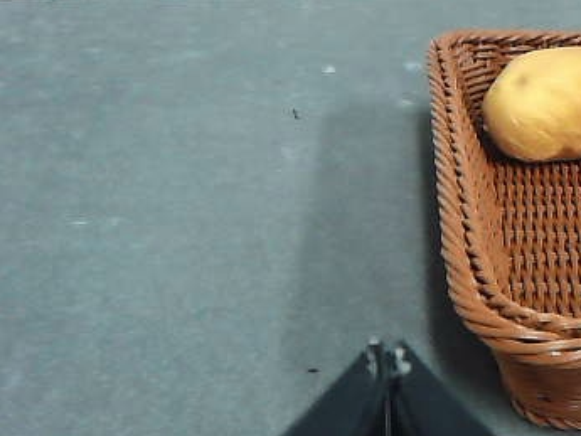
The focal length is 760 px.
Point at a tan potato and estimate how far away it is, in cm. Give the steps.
Location: (565, 101)
Opposite edges: (564, 47), (564, 159)
Apparent size = 159 - 47 = 112 px
Actual size ~ 6.1 cm
Depth = focal length * actual size / apparent size = 760 * 6.1 / 112 = 41.4 cm
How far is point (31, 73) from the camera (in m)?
0.550
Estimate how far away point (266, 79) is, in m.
0.547
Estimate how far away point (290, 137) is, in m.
0.469
